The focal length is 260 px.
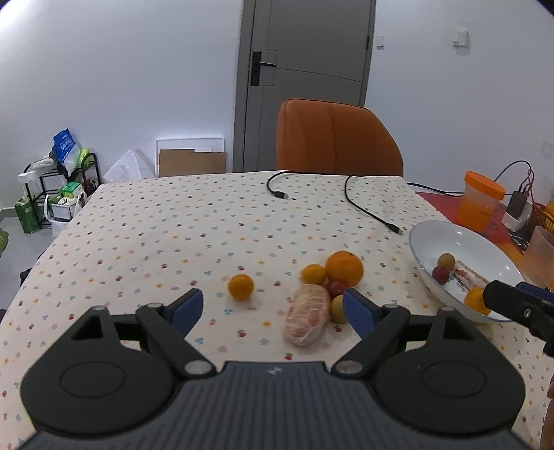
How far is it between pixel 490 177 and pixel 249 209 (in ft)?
3.092

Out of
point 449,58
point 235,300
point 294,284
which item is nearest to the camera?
point 235,300

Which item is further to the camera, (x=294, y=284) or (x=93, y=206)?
(x=93, y=206)

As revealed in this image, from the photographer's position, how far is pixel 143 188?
441 mm

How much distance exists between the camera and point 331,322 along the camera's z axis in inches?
9.04

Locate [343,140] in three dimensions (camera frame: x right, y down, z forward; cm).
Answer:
(20.7, -27.2, 71.6)

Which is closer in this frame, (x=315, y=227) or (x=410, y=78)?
(x=315, y=227)

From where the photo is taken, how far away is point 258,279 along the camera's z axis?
27.3 centimetres

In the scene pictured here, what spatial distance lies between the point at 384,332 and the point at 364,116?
0.793 m

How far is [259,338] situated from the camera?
0.690 ft

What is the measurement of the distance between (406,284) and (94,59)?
1.959m

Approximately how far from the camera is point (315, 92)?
1.513 m

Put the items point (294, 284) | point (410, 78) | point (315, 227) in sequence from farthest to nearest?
point (410, 78) > point (315, 227) > point (294, 284)

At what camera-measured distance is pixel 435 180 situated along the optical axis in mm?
1047

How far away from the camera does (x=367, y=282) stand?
0.915ft

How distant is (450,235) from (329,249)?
20.9cm

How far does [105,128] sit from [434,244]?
73.56 inches

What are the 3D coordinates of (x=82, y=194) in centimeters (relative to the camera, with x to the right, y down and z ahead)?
(-118.5, -23.1, 126.0)

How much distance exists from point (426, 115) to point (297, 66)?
85.8 cm

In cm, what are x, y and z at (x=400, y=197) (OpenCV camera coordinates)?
(27.0, -7.2, 50.5)

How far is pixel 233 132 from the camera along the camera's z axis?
1.576 m

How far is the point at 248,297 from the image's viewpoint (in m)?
0.250

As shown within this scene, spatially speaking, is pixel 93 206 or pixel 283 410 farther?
pixel 93 206
